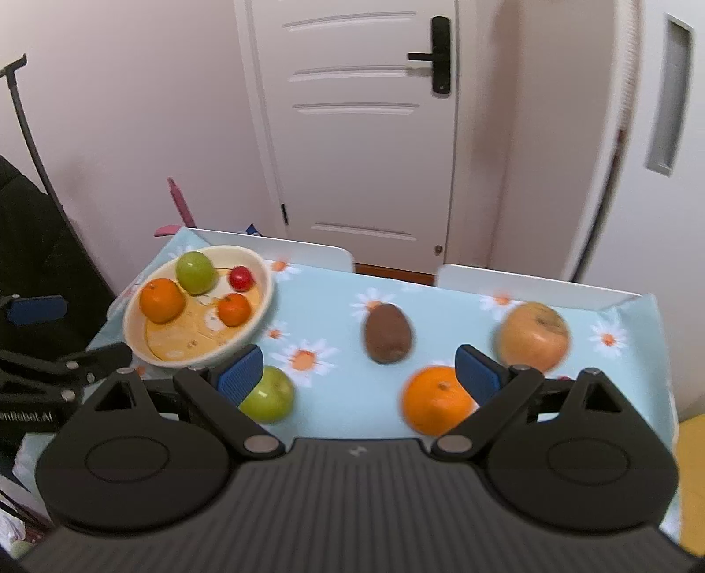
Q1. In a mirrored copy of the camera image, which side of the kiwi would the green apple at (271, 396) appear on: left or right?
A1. right

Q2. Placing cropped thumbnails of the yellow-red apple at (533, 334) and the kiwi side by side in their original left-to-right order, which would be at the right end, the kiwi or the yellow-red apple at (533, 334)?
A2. the yellow-red apple

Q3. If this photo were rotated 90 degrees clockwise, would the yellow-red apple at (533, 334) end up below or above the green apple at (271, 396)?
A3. below

